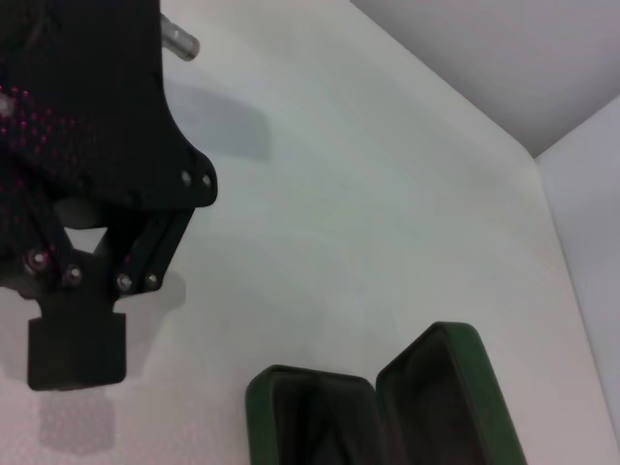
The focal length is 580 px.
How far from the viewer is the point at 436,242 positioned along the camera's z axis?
17.98 inches

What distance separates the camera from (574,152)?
2.061 feet

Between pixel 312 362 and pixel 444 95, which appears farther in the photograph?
pixel 444 95

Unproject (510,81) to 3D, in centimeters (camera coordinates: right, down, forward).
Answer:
(19.8, -15.6, 60.6)

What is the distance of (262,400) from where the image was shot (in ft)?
0.816

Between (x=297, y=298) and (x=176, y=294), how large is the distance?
0.075 metres

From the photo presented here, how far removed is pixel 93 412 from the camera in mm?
216

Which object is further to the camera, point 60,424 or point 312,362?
point 312,362

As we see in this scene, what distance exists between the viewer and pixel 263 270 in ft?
1.027

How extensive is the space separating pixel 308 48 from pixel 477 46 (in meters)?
0.190

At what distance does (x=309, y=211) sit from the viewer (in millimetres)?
369

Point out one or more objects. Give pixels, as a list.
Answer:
- case (455, 387)

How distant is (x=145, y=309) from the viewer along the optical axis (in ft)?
0.830

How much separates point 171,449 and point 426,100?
0.468 metres

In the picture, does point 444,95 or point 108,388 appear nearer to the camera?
point 108,388

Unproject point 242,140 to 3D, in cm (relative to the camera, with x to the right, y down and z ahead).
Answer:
(-4.6, -5.7, 36.1)

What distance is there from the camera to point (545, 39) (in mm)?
565

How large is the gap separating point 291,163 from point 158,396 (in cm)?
19.1
